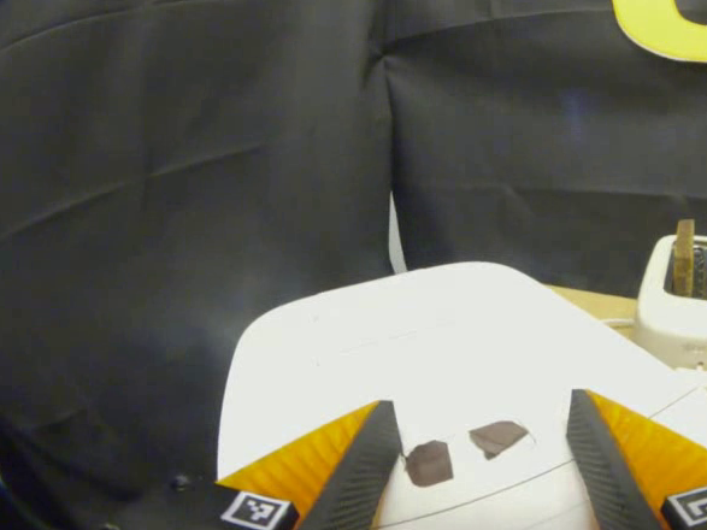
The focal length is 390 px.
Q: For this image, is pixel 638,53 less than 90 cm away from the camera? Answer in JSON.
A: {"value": true}
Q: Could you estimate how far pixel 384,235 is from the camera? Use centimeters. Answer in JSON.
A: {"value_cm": 100}
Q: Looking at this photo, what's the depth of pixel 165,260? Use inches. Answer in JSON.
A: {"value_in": 28}
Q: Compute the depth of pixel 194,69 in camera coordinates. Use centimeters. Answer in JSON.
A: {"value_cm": 63}
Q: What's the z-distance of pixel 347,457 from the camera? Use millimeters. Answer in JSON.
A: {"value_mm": 114}
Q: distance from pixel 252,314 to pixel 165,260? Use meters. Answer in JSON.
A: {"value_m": 0.24}
